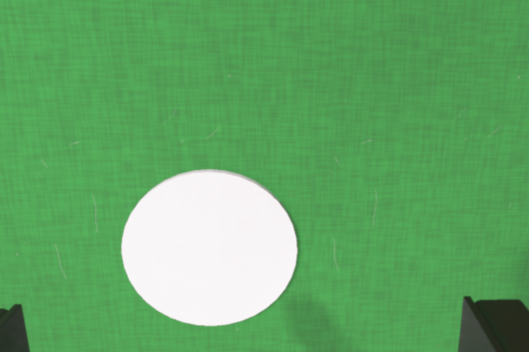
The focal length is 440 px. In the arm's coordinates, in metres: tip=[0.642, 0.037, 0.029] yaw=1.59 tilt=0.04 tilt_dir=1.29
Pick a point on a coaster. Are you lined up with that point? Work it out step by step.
Coaster: pixel (209, 247)
Going straight down, the gripper lands at: (262, 156)
Gap right in the picture ~ -0.030 m
Gap up in the picture ~ -0.050 m
Picture right, in the arm's axes = (cos(yaw), sin(yaw)) = (cos(1.59), sin(1.59)) = (-0.019, 1.000)
Picture up, in the arm's axes = (-sin(yaw), cos(yaw)) = (-1.000, -0.019)
Move = gap right * picture right + gap up * picture up = -0.030 * (-0.019, 1.000) + (-0.050) * (-1.000, -0.019) = (0.051, -0.029) m
Goal = tip + move = (0.642, 0.037) + (0.051, -0.029) = (0.693, 0.008) m
Distance to move = sqrt(0.051**2 + (-0.029)**2) = 0.059 m
Lined up (within 0.02 m)? 0.059 >= 0.02, so no
